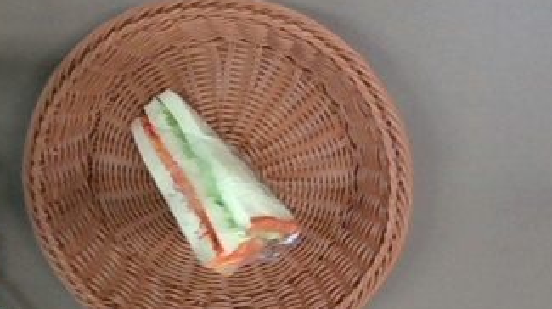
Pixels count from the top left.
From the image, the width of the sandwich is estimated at 2.4 inches.
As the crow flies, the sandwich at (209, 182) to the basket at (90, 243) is 5.5 inches.
